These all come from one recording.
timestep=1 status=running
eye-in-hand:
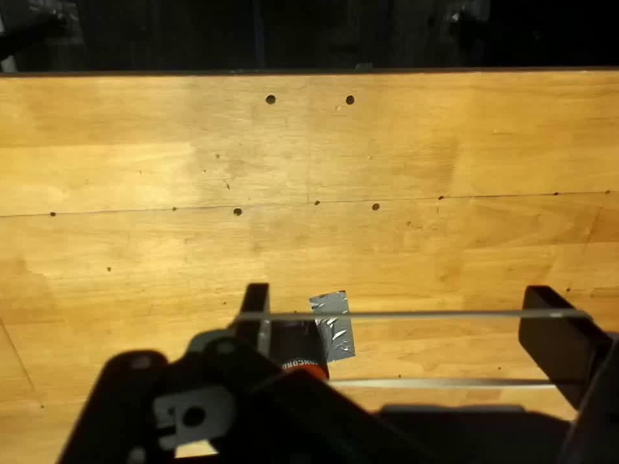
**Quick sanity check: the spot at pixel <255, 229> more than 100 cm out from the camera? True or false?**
false

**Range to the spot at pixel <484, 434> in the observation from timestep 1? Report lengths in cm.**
about 8.8 cm

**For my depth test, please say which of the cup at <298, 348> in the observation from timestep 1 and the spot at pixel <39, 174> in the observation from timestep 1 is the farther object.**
the cup at <298, 348> in the observation from timestep 1

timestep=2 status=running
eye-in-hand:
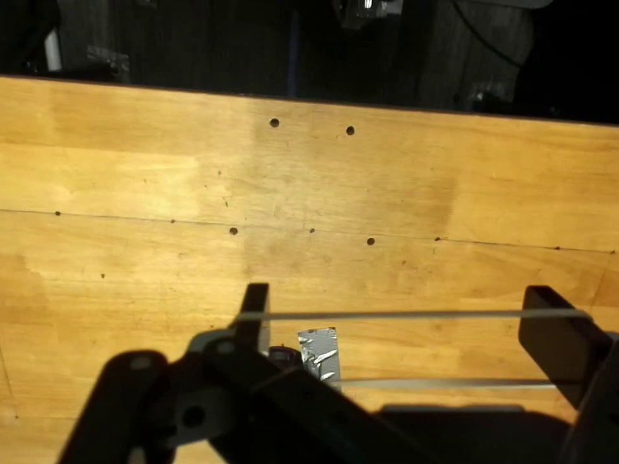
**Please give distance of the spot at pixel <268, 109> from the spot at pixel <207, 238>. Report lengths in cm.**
about 16.6 cm

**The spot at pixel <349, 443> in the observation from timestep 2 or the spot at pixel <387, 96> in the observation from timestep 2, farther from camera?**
the spot at pixel <387, 96> in the observation from timestep 2

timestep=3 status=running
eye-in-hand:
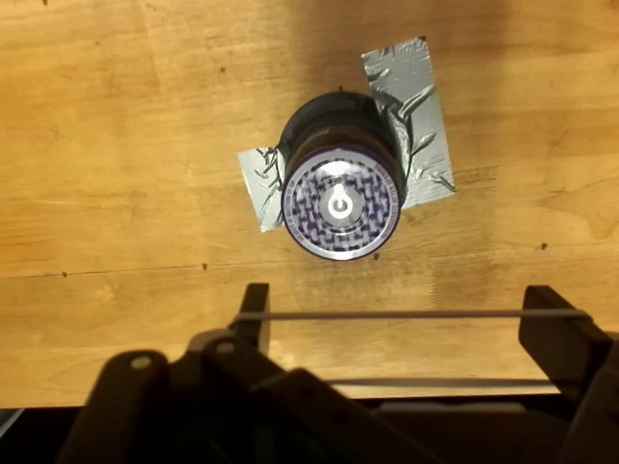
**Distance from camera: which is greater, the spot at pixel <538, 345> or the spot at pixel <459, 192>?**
the spot at pixel <459, 192>

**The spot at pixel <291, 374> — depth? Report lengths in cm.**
about 9.6 cm

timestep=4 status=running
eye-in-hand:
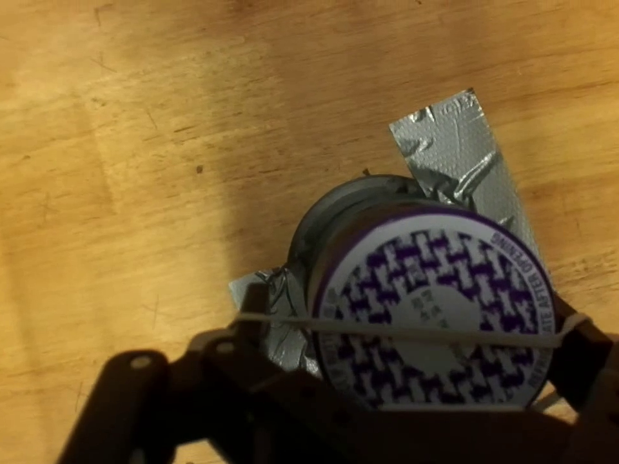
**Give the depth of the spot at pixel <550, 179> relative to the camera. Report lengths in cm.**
about 25.1 cm

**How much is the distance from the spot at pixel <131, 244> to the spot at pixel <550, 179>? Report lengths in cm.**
about 23.1 cm

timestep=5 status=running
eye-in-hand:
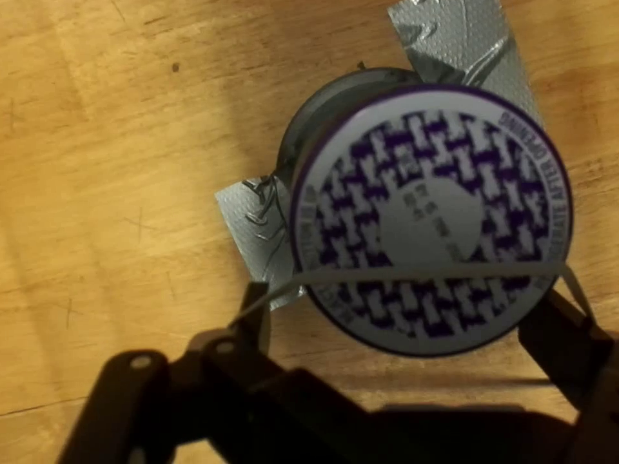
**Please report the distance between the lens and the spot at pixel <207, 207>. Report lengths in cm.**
about 24.9 cm

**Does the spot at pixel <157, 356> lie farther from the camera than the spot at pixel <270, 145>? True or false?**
false

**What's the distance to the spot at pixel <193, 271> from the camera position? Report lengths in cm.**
about 25.7 cm

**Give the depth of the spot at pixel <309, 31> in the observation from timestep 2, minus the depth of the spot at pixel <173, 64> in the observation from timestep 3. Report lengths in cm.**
96.2 cm

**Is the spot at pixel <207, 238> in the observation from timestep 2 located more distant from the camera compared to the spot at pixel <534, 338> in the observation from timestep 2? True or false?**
true

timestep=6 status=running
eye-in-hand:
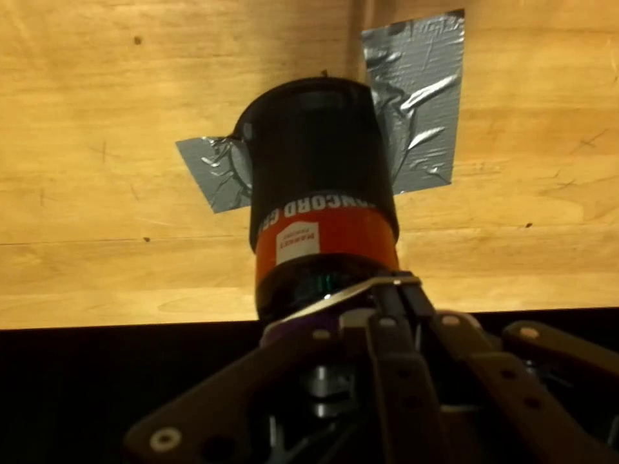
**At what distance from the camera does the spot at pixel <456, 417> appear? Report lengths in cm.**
about 9.3 cm

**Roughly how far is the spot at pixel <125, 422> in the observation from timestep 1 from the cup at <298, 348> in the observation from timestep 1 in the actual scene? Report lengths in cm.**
about 51.3 cm

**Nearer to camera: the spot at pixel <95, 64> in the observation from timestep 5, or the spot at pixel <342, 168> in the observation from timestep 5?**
the spot at pixel <342, 168> in the observation from timestep 5

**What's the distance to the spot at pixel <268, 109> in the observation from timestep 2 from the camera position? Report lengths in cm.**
about 49.6 cm

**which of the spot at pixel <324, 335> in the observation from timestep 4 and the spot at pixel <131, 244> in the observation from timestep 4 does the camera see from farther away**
the spot at pixel <131, 244> in the observation from timestep 4

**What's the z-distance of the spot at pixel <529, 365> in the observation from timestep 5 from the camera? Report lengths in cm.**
about 25.6 cm

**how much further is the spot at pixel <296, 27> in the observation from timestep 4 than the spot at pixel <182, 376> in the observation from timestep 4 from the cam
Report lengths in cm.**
about 14.2 cm

